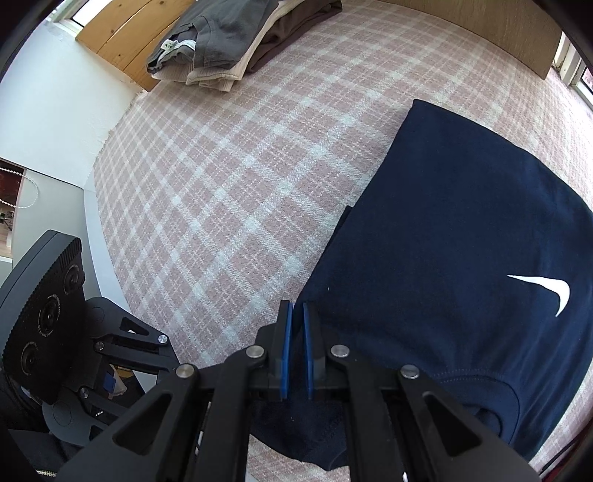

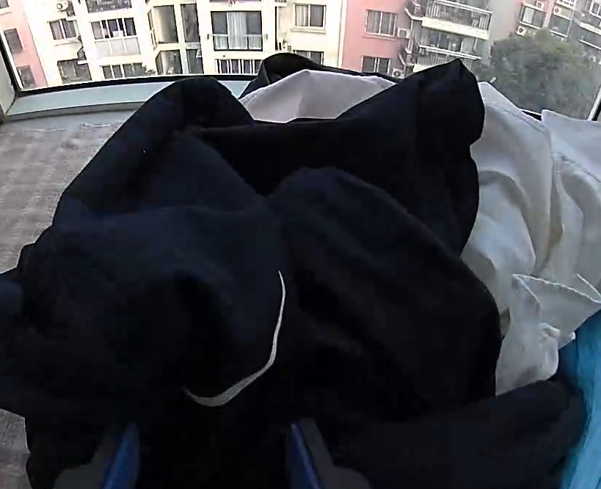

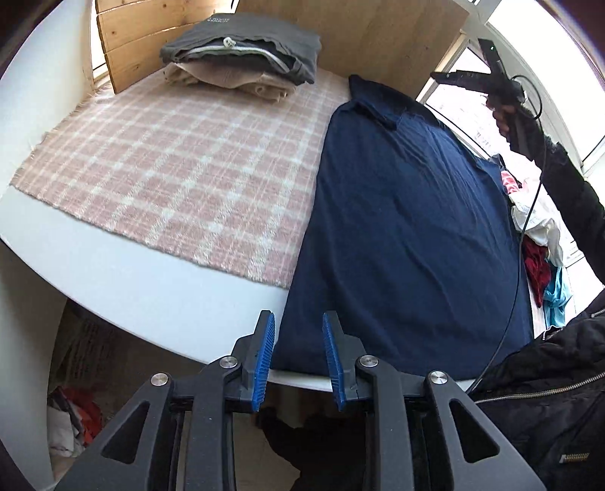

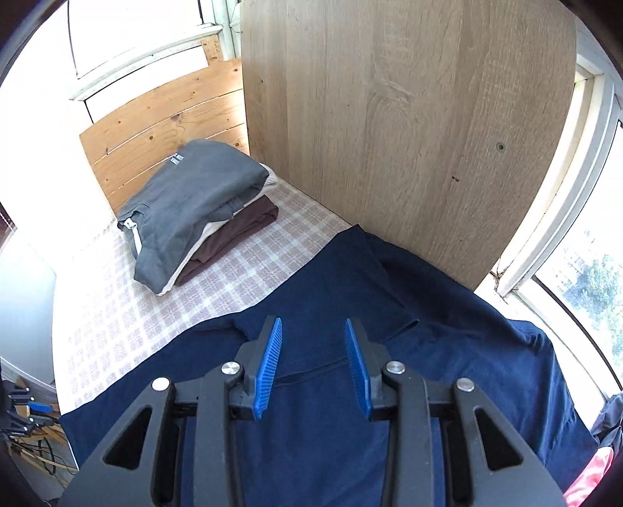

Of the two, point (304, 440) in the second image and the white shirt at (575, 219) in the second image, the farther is the white shirt at (575, 219) in the second image.
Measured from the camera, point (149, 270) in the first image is 210 mm away.
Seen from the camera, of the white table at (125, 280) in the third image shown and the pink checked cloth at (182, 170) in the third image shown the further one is the pink checked cloth.
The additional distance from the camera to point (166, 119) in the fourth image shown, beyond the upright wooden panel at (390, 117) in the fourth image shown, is 173 mm.
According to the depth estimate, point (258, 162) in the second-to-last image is 234 mm from the camera.
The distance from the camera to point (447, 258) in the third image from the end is 157 mm.
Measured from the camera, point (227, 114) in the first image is 208 mm away.
